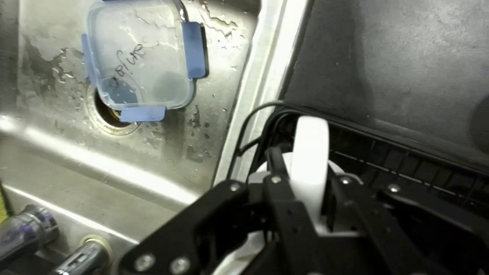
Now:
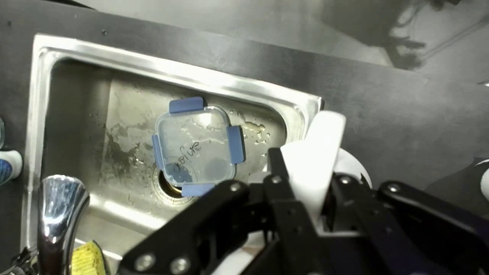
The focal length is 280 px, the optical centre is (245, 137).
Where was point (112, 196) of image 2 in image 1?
[34, 121]
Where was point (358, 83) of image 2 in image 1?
out of view
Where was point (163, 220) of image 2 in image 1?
[100, 154]
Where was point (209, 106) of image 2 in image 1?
out of view
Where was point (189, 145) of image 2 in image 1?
[129, 50]
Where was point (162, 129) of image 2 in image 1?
[94, 26]
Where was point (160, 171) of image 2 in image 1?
[95, 88]
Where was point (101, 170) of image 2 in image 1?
[18, 86]
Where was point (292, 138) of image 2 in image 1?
[269, 13]
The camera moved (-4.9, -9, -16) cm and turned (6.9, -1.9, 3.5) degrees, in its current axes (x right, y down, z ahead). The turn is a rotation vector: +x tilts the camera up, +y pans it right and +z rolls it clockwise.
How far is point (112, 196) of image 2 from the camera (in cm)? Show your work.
Same point in image 1: (34, 121)
Lens distortion: small
With the camera's turn undone = (34, 121) rotated by (-6.9, 1.9, -3.5) degrees = (48, 167)
Shift in x = 48 − 112 = -64 px
Pixels from centre = 48 − 245 = -197 px
Depth = (focal length × move right − pixels from centre × move ahead) / shift = (280 × (-4.9) − (-197) × (-16)) / (-64) = (-1372 − 3152) / (-64) = -4524 / (-64) = 70.7 cm
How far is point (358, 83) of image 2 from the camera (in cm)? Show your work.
Same point in image 1: out of view, so can't triangulate
Depth ≈ 41.2 cm
